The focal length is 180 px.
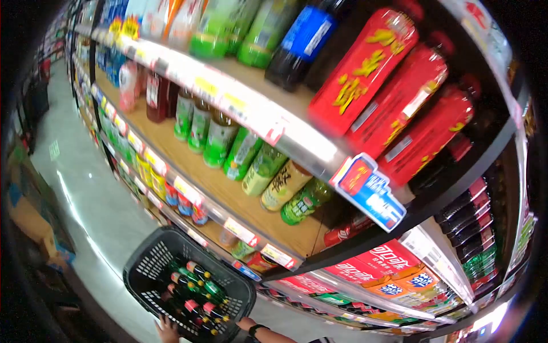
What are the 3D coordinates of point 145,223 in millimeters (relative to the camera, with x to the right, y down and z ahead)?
(-1003, 377, 1052)

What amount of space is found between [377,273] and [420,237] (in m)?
0.209

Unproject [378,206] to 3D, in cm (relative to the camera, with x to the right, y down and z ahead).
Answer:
(14.6, 4.5, 21.7)

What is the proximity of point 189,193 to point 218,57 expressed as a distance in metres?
0.326

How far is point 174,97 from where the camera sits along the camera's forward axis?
445 mm

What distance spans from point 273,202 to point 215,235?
349 millimetres

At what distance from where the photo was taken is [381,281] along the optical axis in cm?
38.7

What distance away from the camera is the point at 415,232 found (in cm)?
22.1

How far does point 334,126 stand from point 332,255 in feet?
1.013

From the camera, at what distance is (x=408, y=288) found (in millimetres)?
350

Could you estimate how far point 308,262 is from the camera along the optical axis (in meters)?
0.418

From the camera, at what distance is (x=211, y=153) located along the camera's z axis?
42.8 centimetres

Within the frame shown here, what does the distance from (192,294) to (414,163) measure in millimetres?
1038

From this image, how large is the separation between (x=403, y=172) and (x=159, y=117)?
2.082 feet

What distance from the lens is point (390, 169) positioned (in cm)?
22.0

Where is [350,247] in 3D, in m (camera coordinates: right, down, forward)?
(0.158, 0.152, 0.324)

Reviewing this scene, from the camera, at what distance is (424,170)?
278mm

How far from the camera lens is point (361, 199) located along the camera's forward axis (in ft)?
0.719
